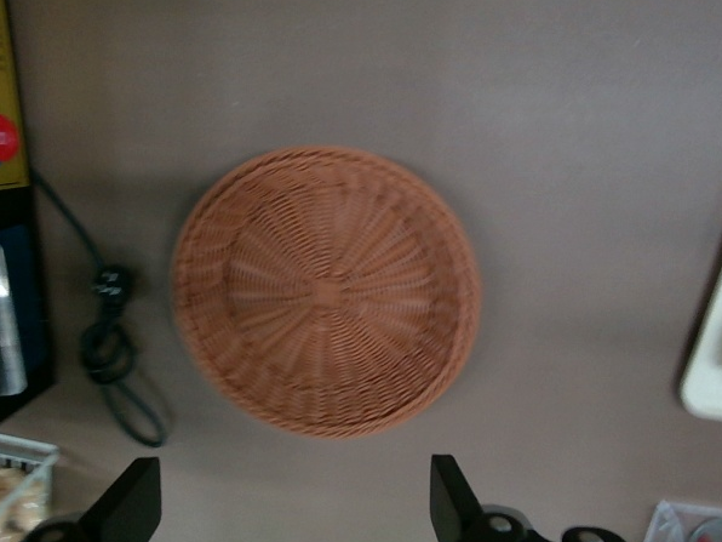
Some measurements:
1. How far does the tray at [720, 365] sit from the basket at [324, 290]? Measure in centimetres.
42.0
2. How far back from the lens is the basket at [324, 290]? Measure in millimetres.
485
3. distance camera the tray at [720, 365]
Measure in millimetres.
486
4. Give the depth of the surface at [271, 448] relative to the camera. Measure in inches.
22.1
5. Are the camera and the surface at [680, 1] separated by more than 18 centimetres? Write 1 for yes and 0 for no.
1
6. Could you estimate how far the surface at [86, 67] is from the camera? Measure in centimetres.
45.6
